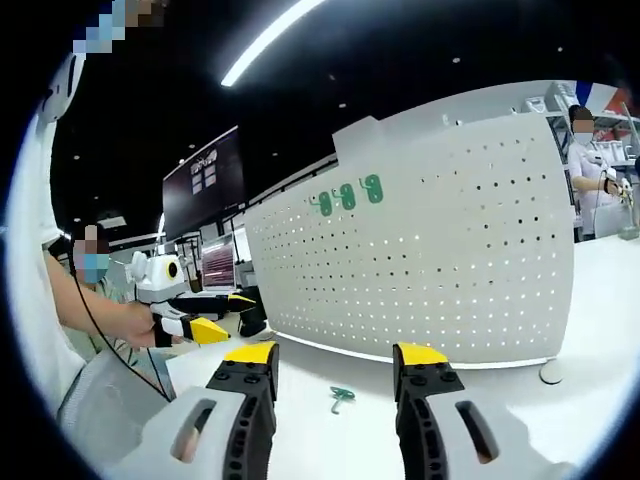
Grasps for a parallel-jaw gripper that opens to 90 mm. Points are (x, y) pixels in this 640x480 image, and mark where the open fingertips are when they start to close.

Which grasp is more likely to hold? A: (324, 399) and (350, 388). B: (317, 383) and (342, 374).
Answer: A

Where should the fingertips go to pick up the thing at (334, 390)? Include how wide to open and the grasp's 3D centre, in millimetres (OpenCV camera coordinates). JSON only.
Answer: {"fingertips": [[324, 392], [363, 398]], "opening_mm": 70, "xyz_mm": [17, 239, 278]}

